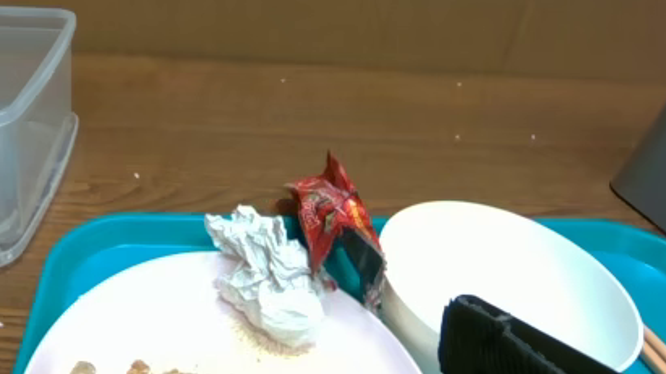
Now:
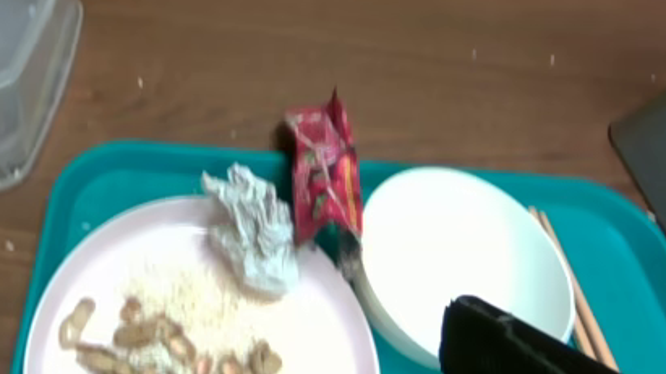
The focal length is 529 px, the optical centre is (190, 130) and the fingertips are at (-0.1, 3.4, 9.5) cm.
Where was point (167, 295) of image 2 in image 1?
[178, 351]
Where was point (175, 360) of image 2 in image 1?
out of view
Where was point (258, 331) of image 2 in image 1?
out of view
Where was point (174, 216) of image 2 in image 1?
[178, 271]
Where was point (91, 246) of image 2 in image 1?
[89, 304]
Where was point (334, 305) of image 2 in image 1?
[370, 345]
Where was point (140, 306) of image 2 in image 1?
[147, 368]
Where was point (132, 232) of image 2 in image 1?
[132, 289]
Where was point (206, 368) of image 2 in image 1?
out of view
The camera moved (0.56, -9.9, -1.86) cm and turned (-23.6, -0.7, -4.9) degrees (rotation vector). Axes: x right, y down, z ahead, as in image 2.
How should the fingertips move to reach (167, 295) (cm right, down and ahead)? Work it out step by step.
In image 1: (178, 351)
Lens distortion: small
Without the rotation = (178, 351) rotated by (23.6, 0.7, 4.9) degrees = (177, 120)
Shift in y = 120 - 295 = -175 px
Pixels from centre = 120 - 130 = -10 px
Depth = (focal length · move down - pixels from centre · move ahead) / shift = (529 · (-9.9) - (-10) · (-1.86)) / (-175) = (-5237.1 - 18.6) / (-175) = -5255.7 / (-175) = 30.0 cm
Right of the camera = (x - centre x) · depth / focal length = (167 - 190) · 30.0 / 529 = -1.3 cm
Down from the camera = (y - centre y) · depth / focal length = (295 - 130) · 30.0 / 529 = 9.4 cm
From the fingertips = (right, down, depth) - fingertips = (-1.3, 9.4, 30.0) - (-0.1, 3.4, 9.5) = (-1.2, 6.0, 20.5) cm
Between the fingers? no
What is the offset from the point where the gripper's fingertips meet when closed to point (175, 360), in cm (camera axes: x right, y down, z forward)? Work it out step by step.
In image 1: out of view, so can't triangulate
Estimated depth ≈ 27.6 cm
Right of the camera = (x - centre x) · depth / focal length = (175 - 190) · 27.6 / 529 = -0.8 cm
Down from the camera = (y - centre y) · depth / focal length = (360 - 130) · 27.6 / 529 = 12.0 cm
From the fingertips = (right, down, depth) - fingertips = (-0.8, 12.0, 27.6) - (-0.1, 3.4, 9.5) = (-0.7, 8.6, 18.1) cm
Between the fingers? no
